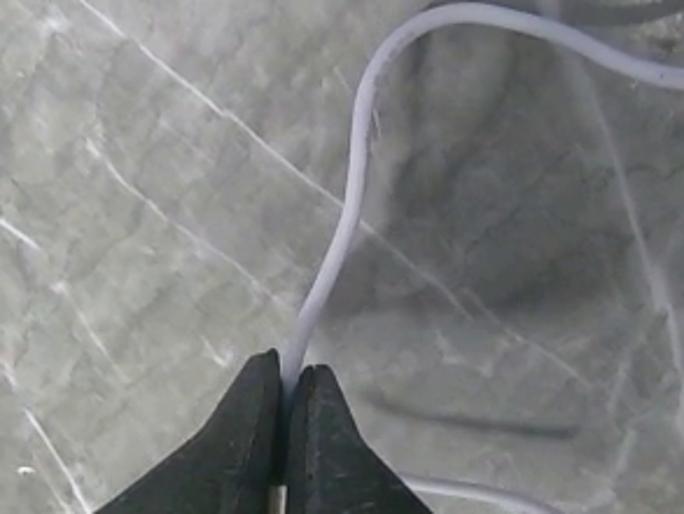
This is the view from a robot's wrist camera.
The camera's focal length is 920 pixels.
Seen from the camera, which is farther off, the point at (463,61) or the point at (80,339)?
point at (80,339)
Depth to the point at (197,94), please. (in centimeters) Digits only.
15.0
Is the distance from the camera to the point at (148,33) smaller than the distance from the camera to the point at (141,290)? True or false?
True.
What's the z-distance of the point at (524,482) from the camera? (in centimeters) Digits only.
17.6
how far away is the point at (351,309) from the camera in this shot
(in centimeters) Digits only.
16.4
